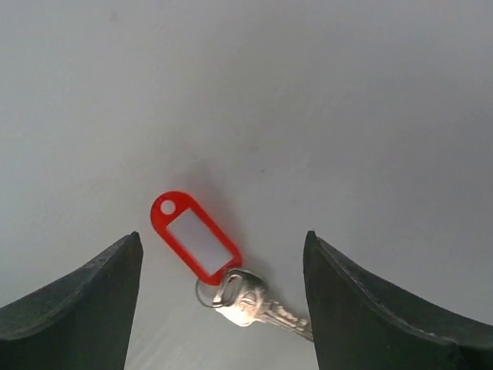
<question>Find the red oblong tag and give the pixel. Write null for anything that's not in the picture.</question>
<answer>(x=195, y=237)</answer>
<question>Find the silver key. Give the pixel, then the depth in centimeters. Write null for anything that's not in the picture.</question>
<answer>(x=251, y=301), 18 centimeters</answer>
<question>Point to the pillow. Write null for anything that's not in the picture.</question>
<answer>null</answer>
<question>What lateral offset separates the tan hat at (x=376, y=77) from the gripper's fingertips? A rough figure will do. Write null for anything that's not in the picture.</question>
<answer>null</answer>
